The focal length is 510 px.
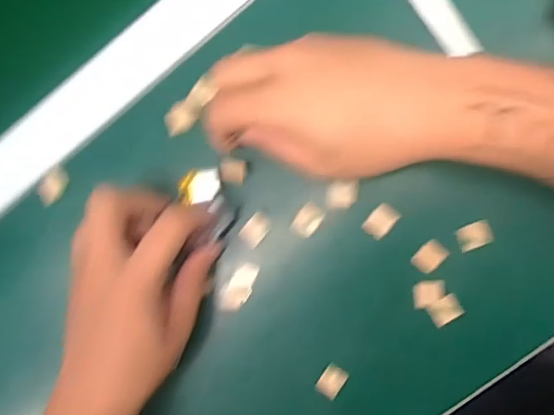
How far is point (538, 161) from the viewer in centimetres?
25.3

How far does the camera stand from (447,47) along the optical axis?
0.33 m

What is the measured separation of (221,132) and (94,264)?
111 mm

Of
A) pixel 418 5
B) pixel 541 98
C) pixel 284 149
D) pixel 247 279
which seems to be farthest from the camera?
pixel 247 279

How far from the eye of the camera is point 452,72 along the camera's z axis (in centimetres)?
26.0

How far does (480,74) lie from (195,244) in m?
0.20

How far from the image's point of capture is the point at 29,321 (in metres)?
0.64

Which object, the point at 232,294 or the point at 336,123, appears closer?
the point at 336,123

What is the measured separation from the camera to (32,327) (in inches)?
25.62

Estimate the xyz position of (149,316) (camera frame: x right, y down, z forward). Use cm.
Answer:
(-7.6, 6.5, 31.1)

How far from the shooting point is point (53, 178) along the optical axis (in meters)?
0.38

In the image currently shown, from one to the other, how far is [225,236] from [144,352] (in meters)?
0.09

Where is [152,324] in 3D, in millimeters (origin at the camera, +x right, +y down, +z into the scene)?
(-75, 70, 314)

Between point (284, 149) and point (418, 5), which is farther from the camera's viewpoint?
point (418, 5)

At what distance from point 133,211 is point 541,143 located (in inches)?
9.39

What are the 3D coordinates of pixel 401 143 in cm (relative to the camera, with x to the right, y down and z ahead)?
(6.3, -3.3, 25.7)

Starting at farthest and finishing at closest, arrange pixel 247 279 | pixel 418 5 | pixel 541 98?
pixel 247 279 → pixel 418 5 → pixel 541 98

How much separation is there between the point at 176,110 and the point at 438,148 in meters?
0.19

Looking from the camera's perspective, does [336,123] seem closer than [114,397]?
Yes

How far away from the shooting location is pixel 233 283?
359mm

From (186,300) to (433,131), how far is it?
0.19 meters

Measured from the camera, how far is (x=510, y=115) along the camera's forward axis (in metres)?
0.25

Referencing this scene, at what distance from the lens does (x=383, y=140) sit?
25.8cm
